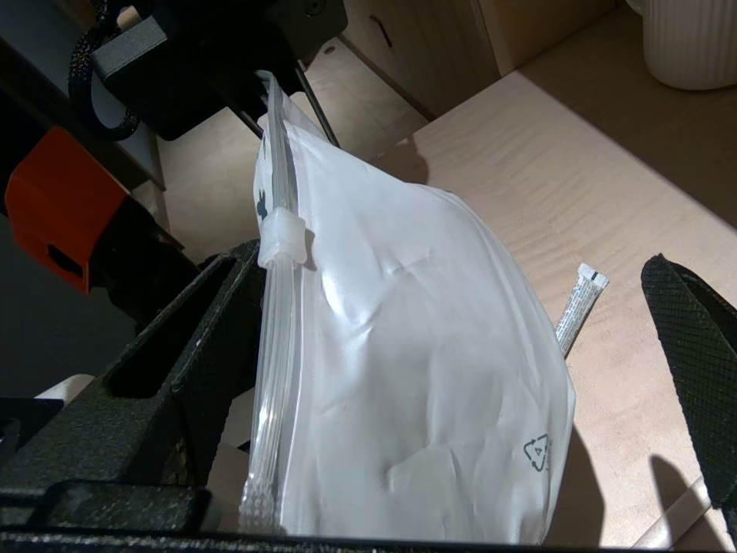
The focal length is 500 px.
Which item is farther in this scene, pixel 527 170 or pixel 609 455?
pixel 527 170

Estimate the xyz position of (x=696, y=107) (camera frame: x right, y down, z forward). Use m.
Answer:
(0.231, -0.119, 0.326)

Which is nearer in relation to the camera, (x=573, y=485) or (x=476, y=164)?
(x=573, y=485)

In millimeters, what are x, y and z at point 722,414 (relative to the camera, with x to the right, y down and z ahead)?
(63, 25, 82)

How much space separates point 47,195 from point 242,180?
5.651ft

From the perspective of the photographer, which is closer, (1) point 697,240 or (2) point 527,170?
(1) point 697,240

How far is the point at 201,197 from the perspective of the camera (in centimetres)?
219.8

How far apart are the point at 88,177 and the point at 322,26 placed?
303 mm

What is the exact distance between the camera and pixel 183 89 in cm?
23.4

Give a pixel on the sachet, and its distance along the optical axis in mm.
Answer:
(577,303), 278 mm

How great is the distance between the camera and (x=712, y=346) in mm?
86

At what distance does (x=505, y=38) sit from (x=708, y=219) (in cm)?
23.8

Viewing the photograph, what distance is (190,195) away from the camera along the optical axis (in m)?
2.260

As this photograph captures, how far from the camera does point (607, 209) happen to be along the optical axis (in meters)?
0.314

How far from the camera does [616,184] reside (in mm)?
322

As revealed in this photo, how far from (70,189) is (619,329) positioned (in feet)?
1.435

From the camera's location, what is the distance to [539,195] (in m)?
0.349

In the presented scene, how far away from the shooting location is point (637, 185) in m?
0.314
